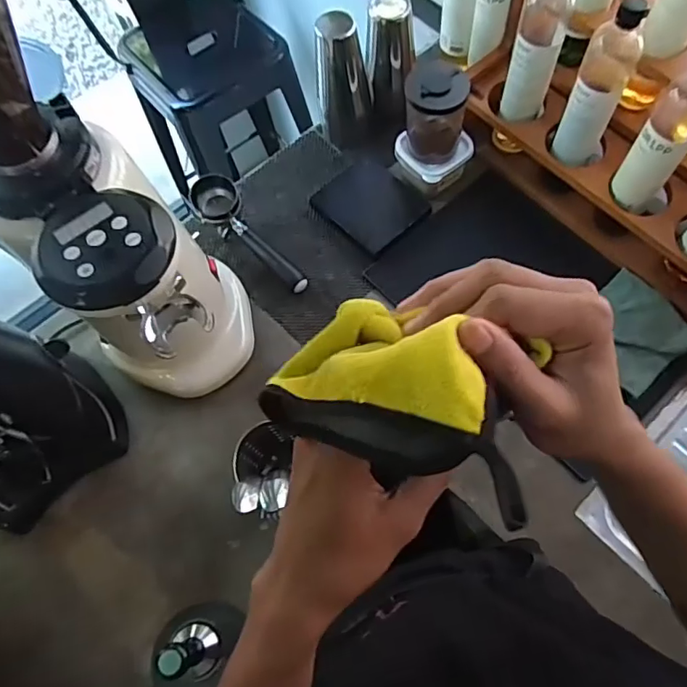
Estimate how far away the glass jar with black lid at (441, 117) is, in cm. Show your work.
Edge pixels: (443, 59), (422, 163)
Actual span ≈ 15.7 cm
Apparent span = √((443 − 422)² + (163 − 59)²) = 106 px
Focal length ≈ 510 px
Distance from the camera = focal length × actual span ÷ apparent span = 510 × 15.7 ÷ 106 = 75.5 cm
